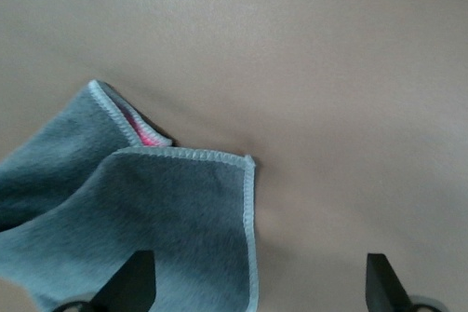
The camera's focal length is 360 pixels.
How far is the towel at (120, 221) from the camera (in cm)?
19.3
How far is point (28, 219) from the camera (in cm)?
18.2
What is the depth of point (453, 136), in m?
0.214
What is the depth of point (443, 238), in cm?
22.5
